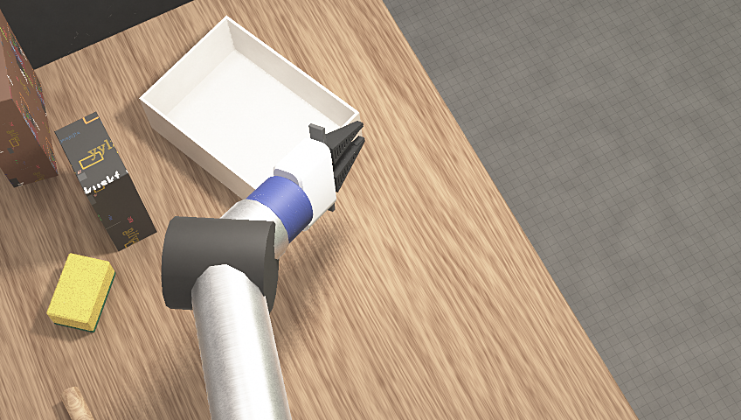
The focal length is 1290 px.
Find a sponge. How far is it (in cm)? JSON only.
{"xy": [81, 292], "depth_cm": 168.7}
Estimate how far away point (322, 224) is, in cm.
175.3
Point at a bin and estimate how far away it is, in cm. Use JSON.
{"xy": [239, 107], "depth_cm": 183.8}
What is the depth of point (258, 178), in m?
1.786
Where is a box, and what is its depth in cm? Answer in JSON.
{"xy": [106, 181], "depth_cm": 160.1}
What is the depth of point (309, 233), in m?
1.748
